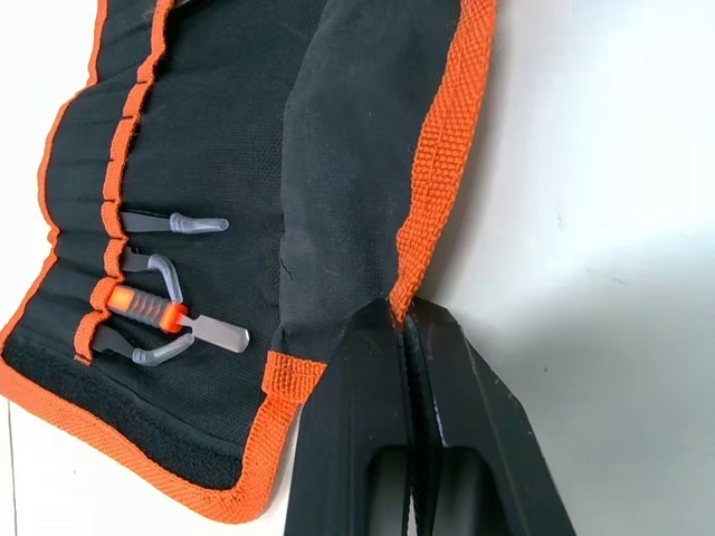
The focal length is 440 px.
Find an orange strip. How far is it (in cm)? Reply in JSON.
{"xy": [450, 122], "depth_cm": 9.0}
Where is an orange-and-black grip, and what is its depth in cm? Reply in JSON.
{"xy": [145, 307], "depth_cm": 14.7}
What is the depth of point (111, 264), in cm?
16.2
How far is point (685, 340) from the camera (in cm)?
7.2
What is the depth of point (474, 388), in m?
0.069
